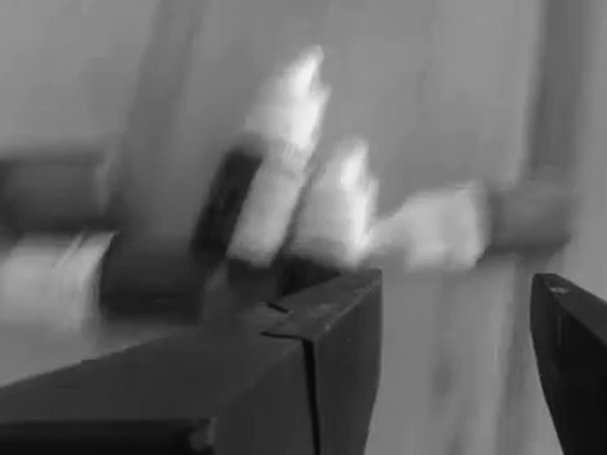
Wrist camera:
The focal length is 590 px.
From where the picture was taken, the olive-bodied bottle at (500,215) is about 13.5 cm away.
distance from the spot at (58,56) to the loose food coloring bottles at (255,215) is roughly 5.9 cm
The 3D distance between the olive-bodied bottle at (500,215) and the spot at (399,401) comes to 5.2 cm.
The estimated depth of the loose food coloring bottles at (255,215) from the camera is 12.6 cm.
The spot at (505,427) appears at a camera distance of 14.4 cm.
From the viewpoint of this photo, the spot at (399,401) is 14.2 cm away.
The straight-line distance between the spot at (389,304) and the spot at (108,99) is 8.1 cm.
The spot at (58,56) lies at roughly 14.1 cm from the camera.
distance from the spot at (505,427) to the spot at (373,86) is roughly 9.3 cm
